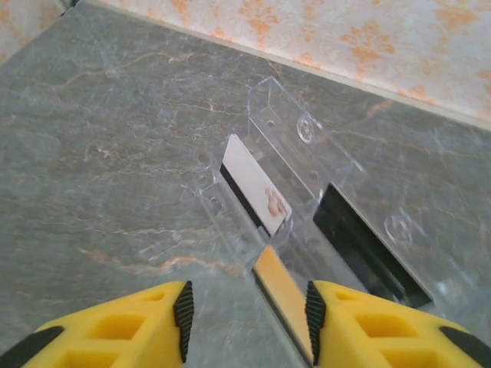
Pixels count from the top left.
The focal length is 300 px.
Question: The white card at pixel (x=261, y=193): still ahead of the fingertips after they advance 3 inches in the direction they face? Return a boolean.
Answer: true

Question: Where's the white card at pixel (x=261, y=193) relative to the claw, left or right?
Answer: right

